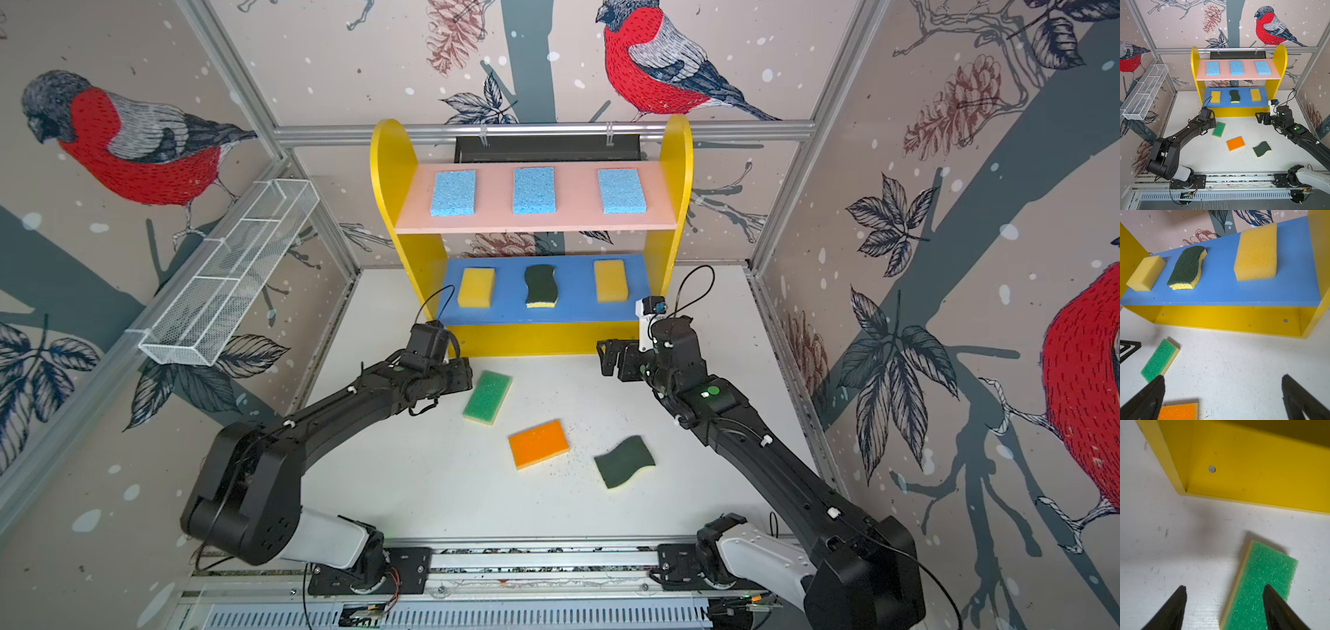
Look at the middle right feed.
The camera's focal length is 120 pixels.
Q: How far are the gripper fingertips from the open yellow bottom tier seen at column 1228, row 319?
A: 259 millimetres
